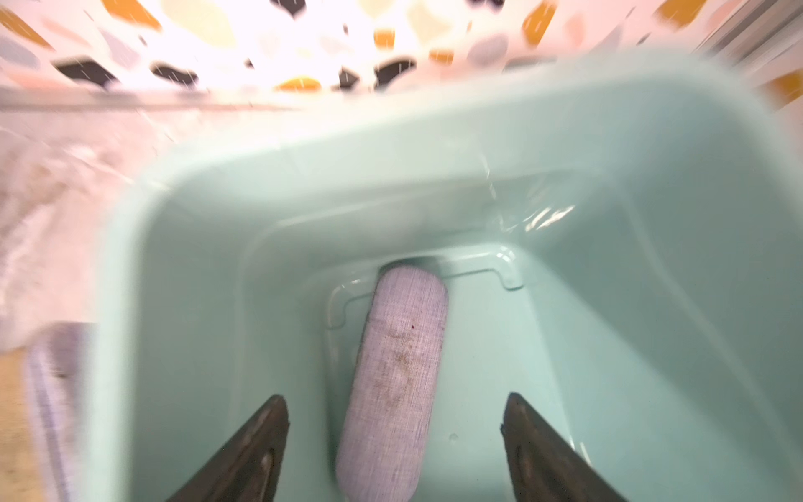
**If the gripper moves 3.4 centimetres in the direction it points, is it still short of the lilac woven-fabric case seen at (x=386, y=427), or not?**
Yes.

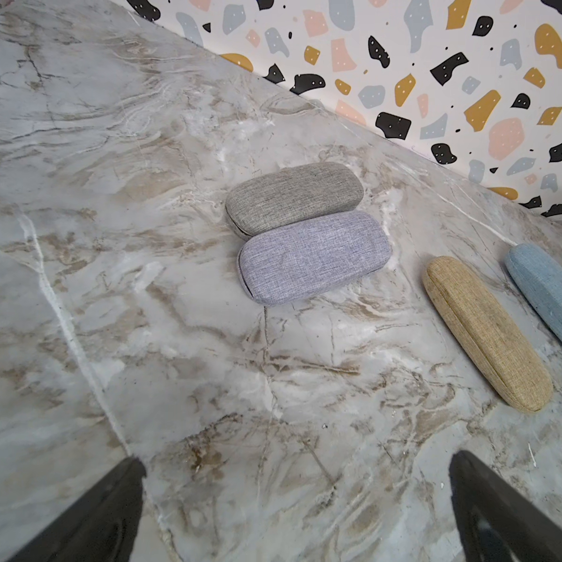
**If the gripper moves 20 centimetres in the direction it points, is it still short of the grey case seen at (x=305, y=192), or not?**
Yes.

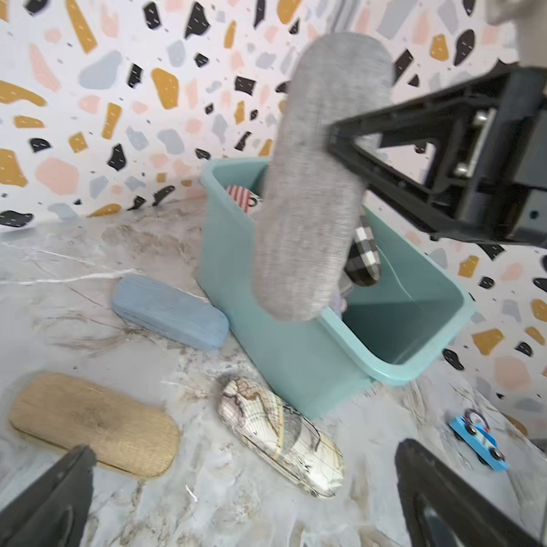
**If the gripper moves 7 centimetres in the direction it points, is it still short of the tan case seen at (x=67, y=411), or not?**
Yes.

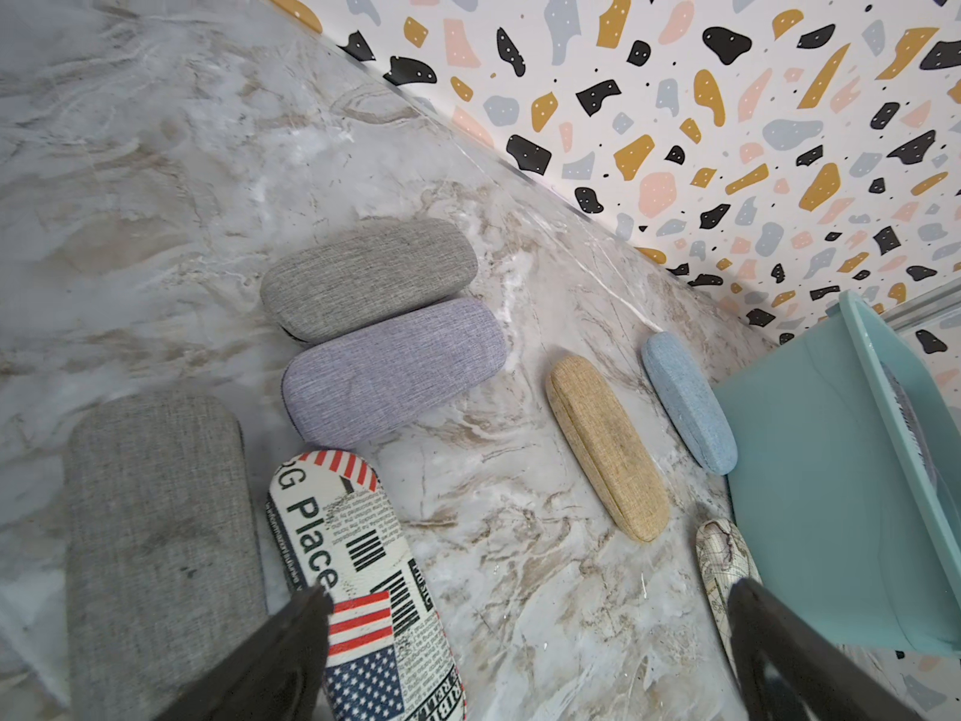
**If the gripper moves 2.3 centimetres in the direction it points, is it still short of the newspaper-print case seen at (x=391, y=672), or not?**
Yes.

